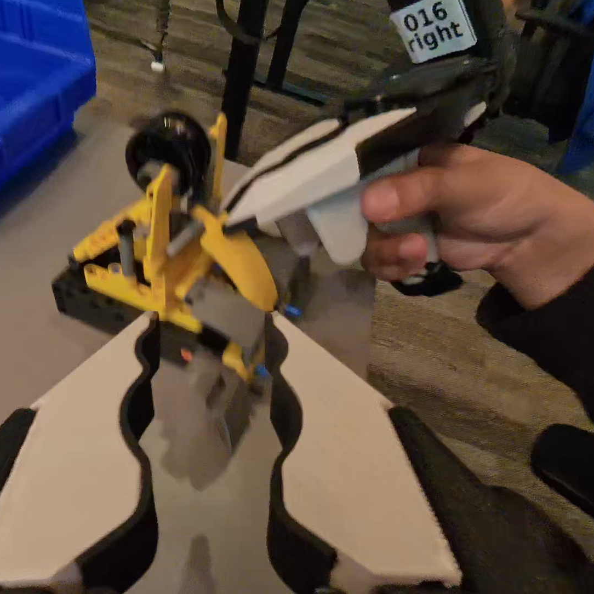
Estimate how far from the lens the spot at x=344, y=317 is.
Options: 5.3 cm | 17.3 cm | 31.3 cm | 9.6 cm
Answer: 31.3 cm
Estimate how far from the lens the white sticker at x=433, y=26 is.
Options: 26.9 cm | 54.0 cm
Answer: 26.9 cm
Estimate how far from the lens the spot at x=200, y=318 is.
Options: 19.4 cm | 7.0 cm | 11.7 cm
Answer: 19.4 cm
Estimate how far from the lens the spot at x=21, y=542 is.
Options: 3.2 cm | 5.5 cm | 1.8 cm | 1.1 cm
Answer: 5.5 cm
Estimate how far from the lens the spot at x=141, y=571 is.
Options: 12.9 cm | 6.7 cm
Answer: 6.7 cm
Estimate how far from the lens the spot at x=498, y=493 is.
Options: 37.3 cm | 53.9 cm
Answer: 37.3 cm
